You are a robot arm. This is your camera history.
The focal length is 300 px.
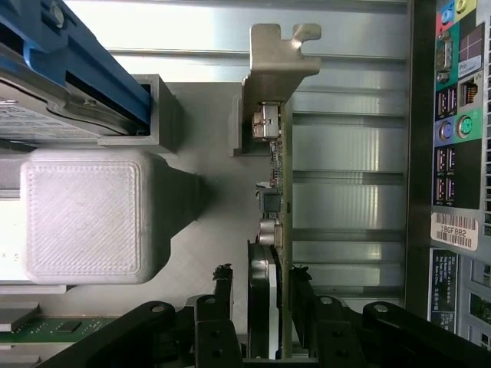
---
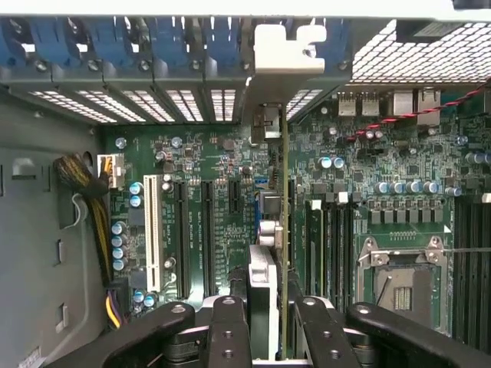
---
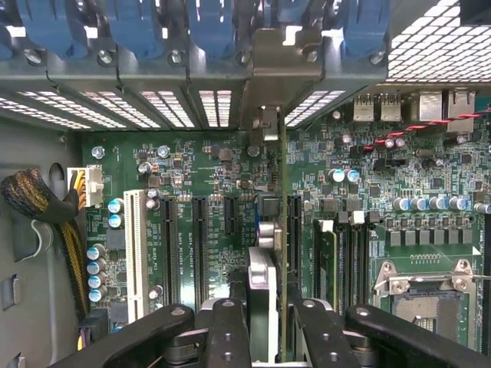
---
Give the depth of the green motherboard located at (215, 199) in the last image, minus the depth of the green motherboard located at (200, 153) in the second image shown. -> -1.3 inches
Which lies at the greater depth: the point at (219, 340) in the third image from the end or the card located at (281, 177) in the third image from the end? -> the card located at (281, 177) in the third image from the end
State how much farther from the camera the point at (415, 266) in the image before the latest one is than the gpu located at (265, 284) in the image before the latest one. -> ~4.8 inches
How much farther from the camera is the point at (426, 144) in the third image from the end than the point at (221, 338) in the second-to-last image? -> 4.3 inches
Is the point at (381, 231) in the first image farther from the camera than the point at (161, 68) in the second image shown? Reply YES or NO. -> YES
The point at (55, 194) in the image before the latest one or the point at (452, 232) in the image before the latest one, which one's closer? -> the point at (55, 194) in the image before the latest one
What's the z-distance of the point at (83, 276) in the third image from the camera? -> ~7.5 inches
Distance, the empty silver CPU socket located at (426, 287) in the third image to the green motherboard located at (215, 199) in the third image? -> ~6.3 inches
